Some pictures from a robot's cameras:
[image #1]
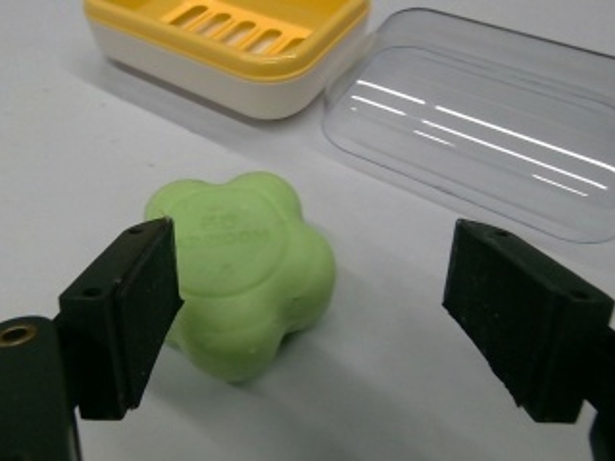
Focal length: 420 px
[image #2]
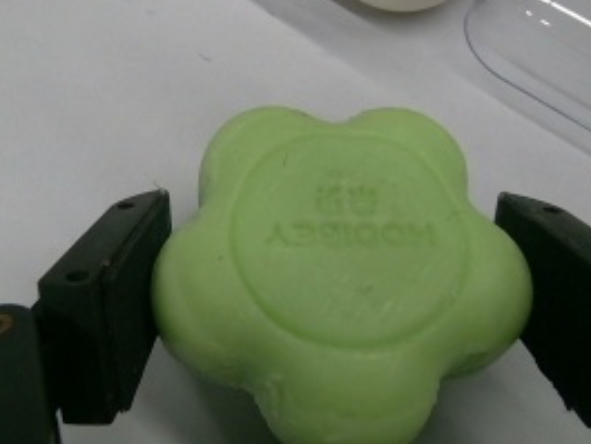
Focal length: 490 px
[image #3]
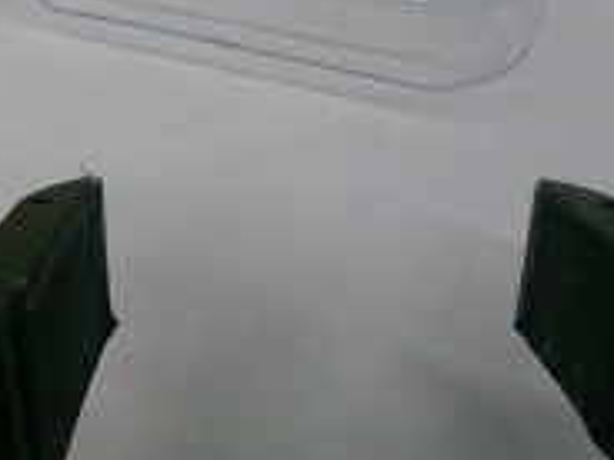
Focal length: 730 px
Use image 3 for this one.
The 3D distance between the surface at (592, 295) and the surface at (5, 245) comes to 2.6 in.
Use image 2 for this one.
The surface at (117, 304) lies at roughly 2.7 in from the camera.
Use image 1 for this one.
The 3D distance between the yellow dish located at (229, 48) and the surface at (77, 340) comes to 5.6 in.
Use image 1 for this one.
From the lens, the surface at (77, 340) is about 2.5 in away.
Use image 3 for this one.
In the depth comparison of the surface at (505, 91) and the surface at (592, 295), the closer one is the surface at (592, 295).
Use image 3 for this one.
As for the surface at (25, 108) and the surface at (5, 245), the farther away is the surface at (25, 108).
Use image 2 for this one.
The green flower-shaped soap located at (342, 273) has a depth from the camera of 2.7 in.
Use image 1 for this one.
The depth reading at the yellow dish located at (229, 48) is 6.7 in.
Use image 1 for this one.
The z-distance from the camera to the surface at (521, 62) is 9.1 in.
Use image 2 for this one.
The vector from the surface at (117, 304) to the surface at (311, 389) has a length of 1.2 in.
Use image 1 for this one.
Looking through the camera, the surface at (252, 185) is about 5.2 in away.
